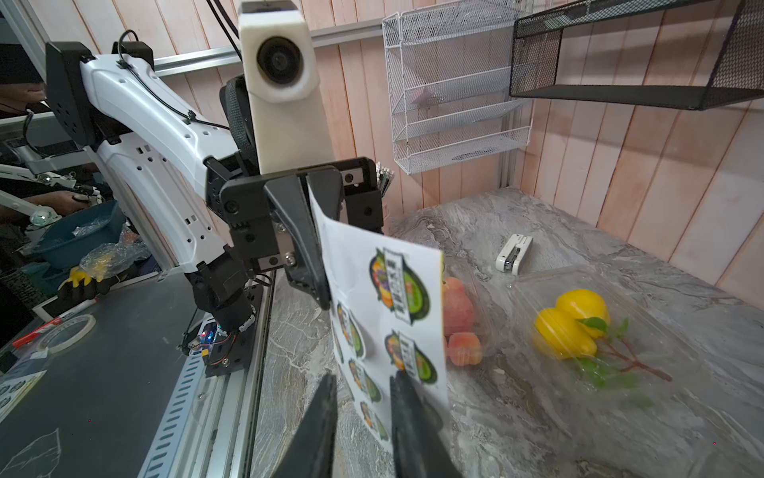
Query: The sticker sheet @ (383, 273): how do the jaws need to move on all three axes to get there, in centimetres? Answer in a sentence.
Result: To touch the sticker sheet @ (383, 273), the robot must shift its gripper 0.4 cm to the right, 4.3 cm up and 0.4 cm forward.
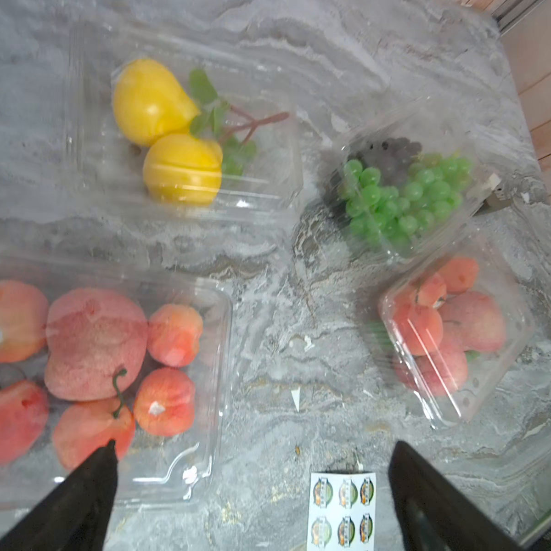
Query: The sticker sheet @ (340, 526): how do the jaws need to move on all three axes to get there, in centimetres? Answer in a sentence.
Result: To touch the sticker sheet, the robot must shift its gripper 8.0 cm to the right, 22.3 cm down and 9.3 cm forward.
